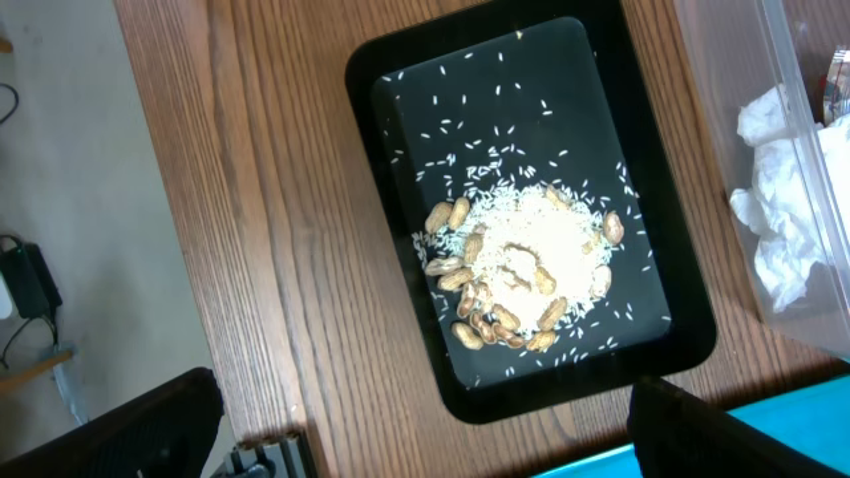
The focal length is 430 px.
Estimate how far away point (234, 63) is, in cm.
33.5
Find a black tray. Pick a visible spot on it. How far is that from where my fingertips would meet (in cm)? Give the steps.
Where the fingertips would meet: pixel (421, 392), depth: about 9.5 cm
Black tray: pixel (589, 79), depth: about 31.5 cm
Forward = object depth - fingertip depth = 31.5 - 9.5 = 22.0 cm
Right of the fingertips: about 12.0 cm
Down from the fingertips: about -15.2 cm
Total distance = sqrt(forward^2 + right^2 + down^2) = sqrt(22.0^2 + 12.0^2 + (-15.2)^2) = 29.3 cm
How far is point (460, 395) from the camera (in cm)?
32.6
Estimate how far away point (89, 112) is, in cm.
118.6
